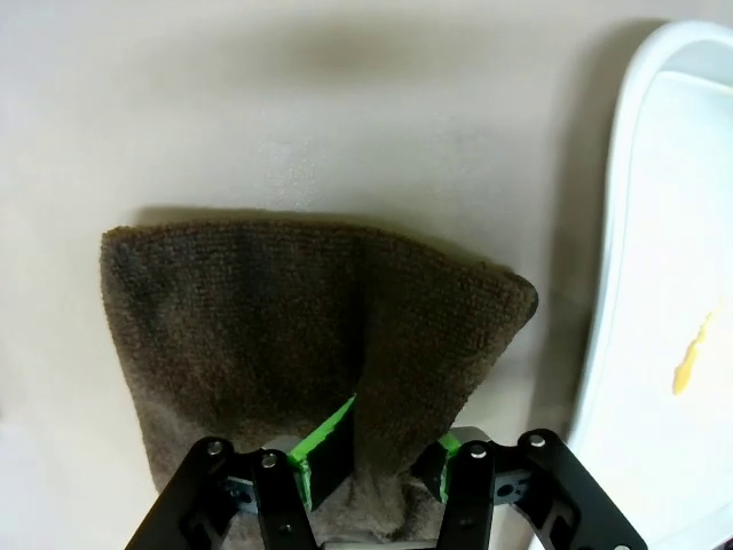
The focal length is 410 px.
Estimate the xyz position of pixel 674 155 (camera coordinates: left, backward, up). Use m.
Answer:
(-0.109, -0.115, 0.045)

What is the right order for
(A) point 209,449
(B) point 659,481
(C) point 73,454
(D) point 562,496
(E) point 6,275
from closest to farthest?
1. (D) point 562,496
2. (A) point 209,449
3. (E) point 6,275
4. (C) point 73,454
5. (B) point 659,481

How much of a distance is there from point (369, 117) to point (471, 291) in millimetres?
56

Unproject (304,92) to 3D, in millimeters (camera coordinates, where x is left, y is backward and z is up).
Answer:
(18, -107, 53)

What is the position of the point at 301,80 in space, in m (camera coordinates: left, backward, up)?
(0.018, -0.106, 0.056)

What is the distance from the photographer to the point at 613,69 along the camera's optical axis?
4.16 inches

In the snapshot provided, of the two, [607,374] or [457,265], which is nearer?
[457,265]

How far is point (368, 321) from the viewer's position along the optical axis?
12.0 cm

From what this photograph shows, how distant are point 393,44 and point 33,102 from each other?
0.394ft

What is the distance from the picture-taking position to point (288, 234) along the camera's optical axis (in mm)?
114

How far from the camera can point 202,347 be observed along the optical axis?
0.398ft

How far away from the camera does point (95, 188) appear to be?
113 mm

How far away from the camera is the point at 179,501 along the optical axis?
0.081 metres

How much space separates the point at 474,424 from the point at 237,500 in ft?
0.314

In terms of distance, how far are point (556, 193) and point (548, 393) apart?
0.079 m

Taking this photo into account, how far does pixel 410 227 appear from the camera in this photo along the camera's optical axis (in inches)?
4.86

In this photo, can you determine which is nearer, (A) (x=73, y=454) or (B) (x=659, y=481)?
(A) (x=73, y=454)

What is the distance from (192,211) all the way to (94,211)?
37 mm

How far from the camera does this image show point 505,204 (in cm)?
12.2

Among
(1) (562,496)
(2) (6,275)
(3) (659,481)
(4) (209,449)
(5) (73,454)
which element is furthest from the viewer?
(3) (659,481)

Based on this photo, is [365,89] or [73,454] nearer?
[365,89]

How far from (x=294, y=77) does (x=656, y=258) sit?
139 millimetres

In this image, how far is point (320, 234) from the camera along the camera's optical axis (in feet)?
0.378
